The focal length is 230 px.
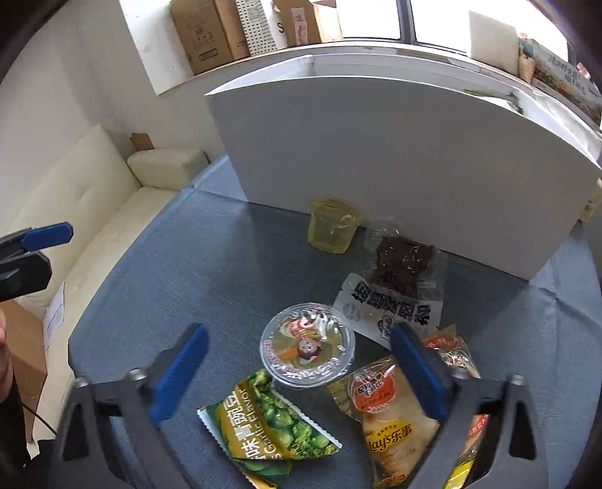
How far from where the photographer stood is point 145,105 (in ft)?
2.00

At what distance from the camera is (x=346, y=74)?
0.761 feet

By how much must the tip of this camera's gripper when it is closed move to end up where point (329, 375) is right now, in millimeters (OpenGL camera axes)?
(14, -16, 33)

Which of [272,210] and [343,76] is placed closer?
[343,76]

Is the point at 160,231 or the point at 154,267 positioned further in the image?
the point at 160,231

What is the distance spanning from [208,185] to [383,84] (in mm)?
244

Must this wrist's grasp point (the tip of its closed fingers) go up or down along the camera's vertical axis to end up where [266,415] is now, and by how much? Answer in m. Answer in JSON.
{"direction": "down", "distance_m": 0.036}

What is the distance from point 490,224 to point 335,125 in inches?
4.73

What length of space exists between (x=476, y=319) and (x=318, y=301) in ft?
0.38

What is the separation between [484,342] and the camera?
109 millimetres

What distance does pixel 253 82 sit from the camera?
17.4 cm

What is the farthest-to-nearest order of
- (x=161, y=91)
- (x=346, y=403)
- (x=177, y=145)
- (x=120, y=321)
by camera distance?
(x=177, y=145), (x=161, y=91), (x=120, y=321), (x=346, y=403)

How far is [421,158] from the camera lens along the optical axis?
0.11 m

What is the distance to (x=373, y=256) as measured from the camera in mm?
155

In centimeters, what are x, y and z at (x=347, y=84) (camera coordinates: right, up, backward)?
(2.7, 9.3, -9.4)

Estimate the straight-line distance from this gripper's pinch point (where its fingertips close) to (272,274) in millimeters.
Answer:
55

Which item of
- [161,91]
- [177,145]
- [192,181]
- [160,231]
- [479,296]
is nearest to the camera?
[479,296]

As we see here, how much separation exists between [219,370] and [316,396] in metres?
0.07

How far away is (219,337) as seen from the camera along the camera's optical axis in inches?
5.97

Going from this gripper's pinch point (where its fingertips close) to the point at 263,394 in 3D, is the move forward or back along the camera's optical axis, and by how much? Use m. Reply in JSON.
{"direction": "back", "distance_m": 0.032}

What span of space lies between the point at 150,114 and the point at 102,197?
0.48 meters

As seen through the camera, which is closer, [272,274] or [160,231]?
[272,274]

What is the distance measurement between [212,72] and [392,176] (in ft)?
1.89

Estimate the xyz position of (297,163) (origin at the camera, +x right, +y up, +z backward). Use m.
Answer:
(0.001, 0.071, -0.159)

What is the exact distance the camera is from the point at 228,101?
134 millimetres

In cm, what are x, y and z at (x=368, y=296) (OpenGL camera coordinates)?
(4.6, -2.3, -14.1)

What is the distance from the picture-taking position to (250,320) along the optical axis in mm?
155
